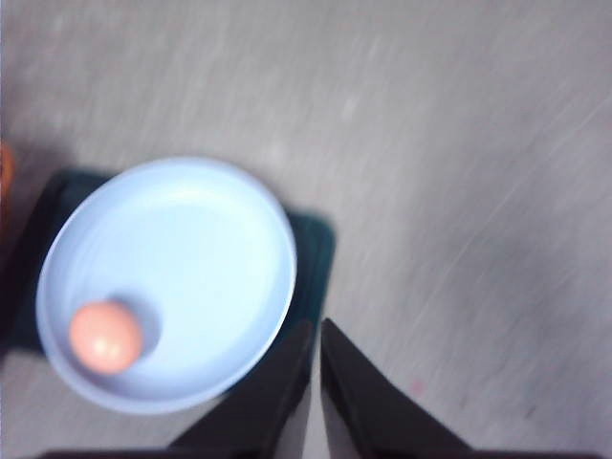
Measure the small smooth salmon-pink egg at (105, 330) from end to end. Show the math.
Physical size ≈ 5.2 cm
Edges: (105, 301), (105, 373)
Size in the image = 373 - 301 = 72 px
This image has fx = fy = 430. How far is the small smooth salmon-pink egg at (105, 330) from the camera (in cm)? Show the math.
Distance = focal length × physical size / size in the image = 430 × 5.2 / 72 = 31.1 cm
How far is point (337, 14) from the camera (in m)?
0.508
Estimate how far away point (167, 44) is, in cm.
47.8
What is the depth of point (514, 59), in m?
0.494
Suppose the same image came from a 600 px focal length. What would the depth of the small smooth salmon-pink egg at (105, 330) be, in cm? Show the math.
Distance = focal length × physical size / size in the image = 600 × 5.2 / 72 = 43.3 cm
